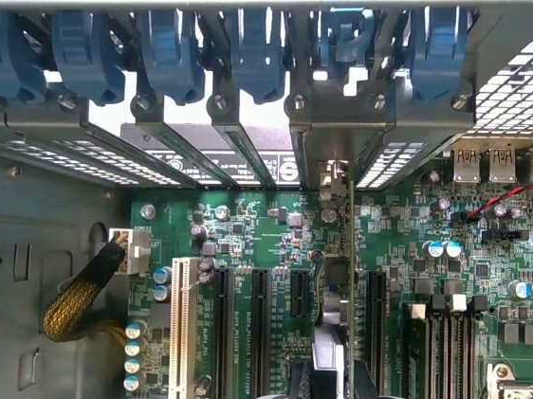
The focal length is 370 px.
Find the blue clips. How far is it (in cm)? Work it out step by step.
Pixel: (256, 57)
Edge pixels: (231, 58), (282, 53)
Span in the image = √((282 − 231)² + (58 − 53)²) = 51 px
True span ≈ 1.2 cm
Distance = focal length × true span ÷ span in the image = 370 × 1.2 ÷ 51 = 8.7 cm
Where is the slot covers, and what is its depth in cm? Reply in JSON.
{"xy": [308, 161], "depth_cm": 13.6}
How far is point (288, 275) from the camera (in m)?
0.204
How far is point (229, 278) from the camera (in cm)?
20.0
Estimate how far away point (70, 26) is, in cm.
8.1
